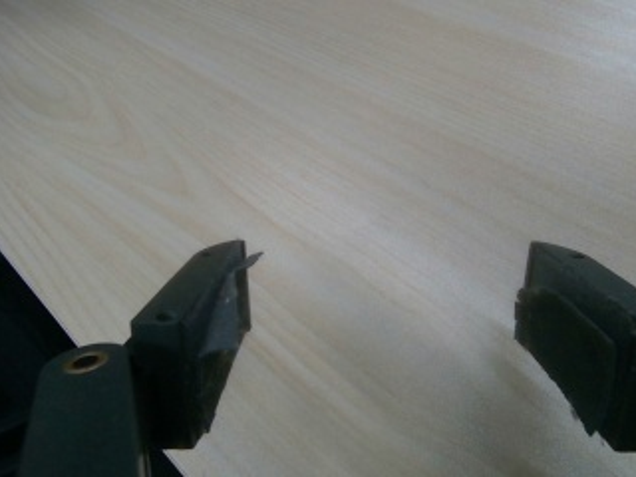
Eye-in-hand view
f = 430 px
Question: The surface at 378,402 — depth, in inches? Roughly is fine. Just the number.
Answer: 5

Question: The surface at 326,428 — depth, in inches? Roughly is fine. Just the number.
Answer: 5

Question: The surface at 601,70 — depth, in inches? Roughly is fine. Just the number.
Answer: 6

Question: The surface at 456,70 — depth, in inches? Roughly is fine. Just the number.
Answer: 7

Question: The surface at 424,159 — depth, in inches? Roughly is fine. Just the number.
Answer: 6

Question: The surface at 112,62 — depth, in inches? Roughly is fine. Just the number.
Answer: 9

